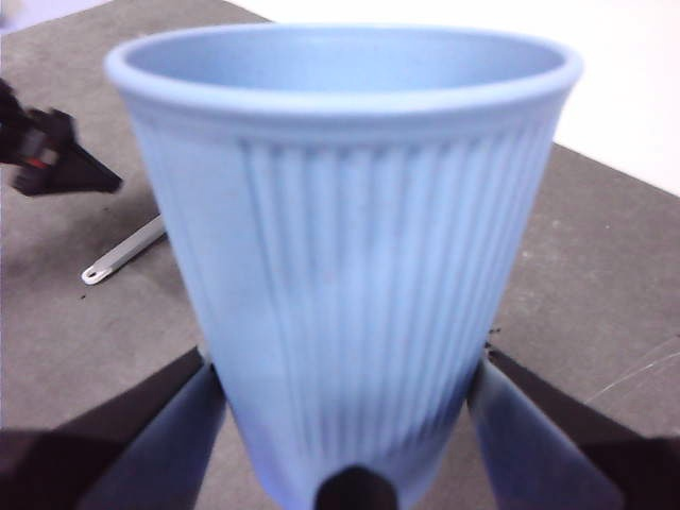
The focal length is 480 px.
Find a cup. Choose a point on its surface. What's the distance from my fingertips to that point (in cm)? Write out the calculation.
Where the fingertips would meet: pixel (347, 345), depth ≈ 13.4 cm
Cup: pixel (340, 244), depth ≈ 6.3 cm
Ahead = object depth − fingertip depth = 6.3 − 13.4 = -7.1 cm
Right of the fingertips ≈ -0.1 cm
Down from the fingertips ≈ -2.7 cm
Total distance = √(ahead² + right² + down²) = √((-7.1)² + (-0.1)² + (-2.7)²) = 7.6 cm
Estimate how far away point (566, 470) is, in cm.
8.0
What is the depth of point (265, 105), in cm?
5.2
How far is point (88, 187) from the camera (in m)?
0.38
